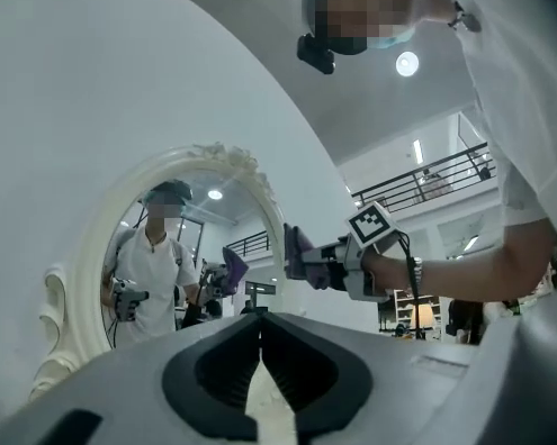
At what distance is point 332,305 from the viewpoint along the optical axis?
2.279 feet

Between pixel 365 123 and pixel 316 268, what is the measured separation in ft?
14.78

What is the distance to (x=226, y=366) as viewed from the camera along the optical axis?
64 millimetres

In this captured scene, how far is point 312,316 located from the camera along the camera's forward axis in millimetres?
547

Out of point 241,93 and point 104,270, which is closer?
point 104,270

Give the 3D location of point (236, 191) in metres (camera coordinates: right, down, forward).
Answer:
(-0.121, -0.092, 0.486)

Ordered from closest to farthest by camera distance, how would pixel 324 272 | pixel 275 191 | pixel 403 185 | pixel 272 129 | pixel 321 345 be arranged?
pixel 321 345
pixel 324 272
pixel 275 191
pixel 272 129
pixel 403 185

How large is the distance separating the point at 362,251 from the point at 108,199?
0.44 m

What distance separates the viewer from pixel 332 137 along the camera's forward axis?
3965 millimetres

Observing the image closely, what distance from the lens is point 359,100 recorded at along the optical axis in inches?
127.13

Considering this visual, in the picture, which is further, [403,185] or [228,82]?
[403,185]

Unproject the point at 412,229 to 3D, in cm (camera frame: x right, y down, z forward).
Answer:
(257.8, 11.0, 291.3)

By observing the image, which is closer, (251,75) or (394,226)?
(394,226)

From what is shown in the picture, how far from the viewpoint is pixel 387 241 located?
0.27 metres

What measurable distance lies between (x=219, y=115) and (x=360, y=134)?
4.33m

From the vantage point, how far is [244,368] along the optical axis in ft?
0.25

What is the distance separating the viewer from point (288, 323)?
0.286 ft

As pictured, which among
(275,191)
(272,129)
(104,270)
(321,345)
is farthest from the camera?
(272,129)

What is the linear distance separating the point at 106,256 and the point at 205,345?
11.43 inches

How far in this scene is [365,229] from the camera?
10.64 inches

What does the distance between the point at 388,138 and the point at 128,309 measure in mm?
5166

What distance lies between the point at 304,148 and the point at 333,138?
355.5cm

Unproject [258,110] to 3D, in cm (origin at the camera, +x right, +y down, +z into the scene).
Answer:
(-8.4, -53.8, 73.7)
